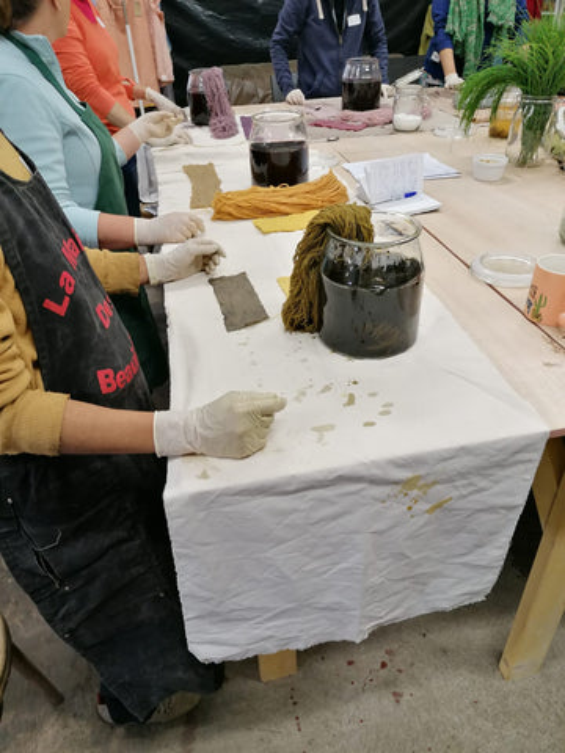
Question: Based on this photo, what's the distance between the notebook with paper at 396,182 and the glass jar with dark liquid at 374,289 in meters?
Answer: About 0.694 meters.

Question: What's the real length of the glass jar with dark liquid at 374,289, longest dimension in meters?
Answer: About 0.230 meters.

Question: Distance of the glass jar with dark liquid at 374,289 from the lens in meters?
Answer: About 1.029 meters.

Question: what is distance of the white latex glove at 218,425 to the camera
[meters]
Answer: About 0.914 meters.

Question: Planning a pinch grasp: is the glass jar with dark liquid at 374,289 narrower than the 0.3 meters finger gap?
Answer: Yes.

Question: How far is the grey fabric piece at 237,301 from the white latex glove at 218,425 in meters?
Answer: About 0.397 meters.

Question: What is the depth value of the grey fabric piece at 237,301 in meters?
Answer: About 1.253 meters.

